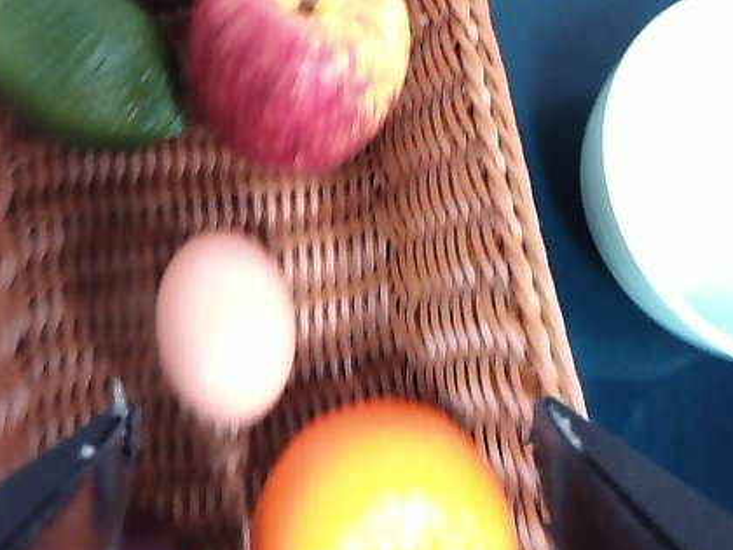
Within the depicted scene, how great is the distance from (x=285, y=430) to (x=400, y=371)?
4.7 centimetres

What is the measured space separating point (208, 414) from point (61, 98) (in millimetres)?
105

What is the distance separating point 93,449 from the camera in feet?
0.36

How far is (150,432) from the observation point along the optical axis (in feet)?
0.88

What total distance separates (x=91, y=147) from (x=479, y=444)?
158mm

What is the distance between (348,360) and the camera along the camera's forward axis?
0.939 ft

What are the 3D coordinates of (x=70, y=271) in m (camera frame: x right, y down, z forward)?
(-0.100, -0.001, 0.267)

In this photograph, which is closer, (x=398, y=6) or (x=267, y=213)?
(x=398, y=6)

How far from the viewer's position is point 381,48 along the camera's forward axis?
0.23 meters

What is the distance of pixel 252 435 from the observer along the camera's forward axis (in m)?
0.28

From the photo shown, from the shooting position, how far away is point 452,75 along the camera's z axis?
0.27 metres

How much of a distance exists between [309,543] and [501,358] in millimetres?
84

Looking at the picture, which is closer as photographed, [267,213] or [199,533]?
[199,533]

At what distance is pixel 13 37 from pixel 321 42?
88mm

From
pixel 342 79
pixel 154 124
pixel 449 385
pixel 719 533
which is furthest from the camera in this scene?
pixel 449 385

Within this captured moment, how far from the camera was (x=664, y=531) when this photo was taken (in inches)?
3.52

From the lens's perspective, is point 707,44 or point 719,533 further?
point 707,44

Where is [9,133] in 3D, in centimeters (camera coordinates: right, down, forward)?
(-12.2, -4.9, 26.8)

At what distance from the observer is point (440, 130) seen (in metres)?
0.27

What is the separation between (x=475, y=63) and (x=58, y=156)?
0.15 metres

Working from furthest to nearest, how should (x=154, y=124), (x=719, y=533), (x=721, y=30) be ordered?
(x=721, y=30), (x=154, y=124), (x=719, y=533)

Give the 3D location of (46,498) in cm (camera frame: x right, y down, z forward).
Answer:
(-3.8, 2.7, 9.5)

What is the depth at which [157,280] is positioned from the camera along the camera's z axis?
275mm
